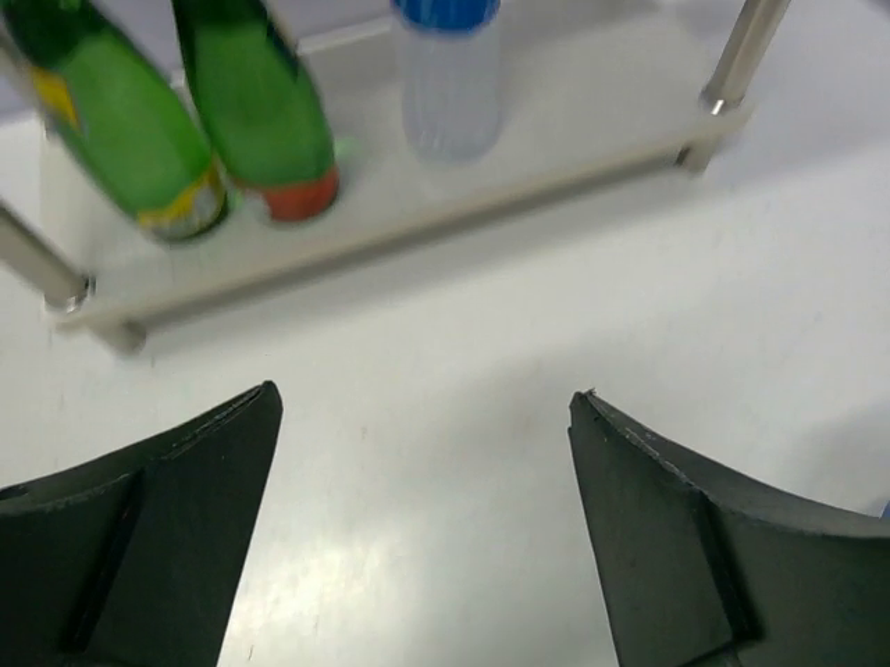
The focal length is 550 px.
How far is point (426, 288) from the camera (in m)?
0.40
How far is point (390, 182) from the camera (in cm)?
36.7
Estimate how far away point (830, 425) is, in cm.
34.1
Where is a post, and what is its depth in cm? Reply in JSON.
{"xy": [25, 253], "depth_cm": 29.3}
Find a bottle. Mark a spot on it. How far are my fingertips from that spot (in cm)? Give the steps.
Where the fingertips would meet: at (421, 401), depth ≈ 14.9 cm
Bottle: at (125, 125), depth ≈ 27.4 cm
Forward = object depth − fingertip depth = 27.4 − 14.9 = 12.5 cm
Right of the fingertips ≈ -15.5 cm
Down from the fingertips ≈ -12.5 cm
Straight-line distance = √(forward² + right² + down²) = √(12.5² + (-15.5)² + (-12.5)²) = 23.5 cm
